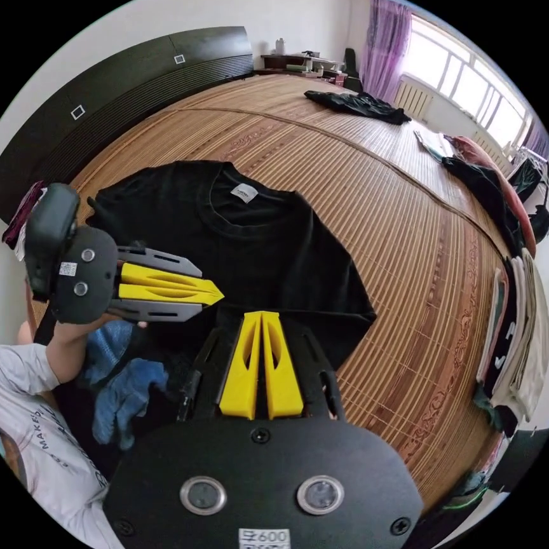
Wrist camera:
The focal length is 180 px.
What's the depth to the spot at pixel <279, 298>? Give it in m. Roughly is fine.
~0.31m
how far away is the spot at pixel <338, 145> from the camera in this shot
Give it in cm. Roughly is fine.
~50cm
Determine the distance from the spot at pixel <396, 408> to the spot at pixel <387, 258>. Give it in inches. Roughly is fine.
~12in
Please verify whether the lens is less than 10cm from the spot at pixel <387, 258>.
no
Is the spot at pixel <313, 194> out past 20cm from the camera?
yes
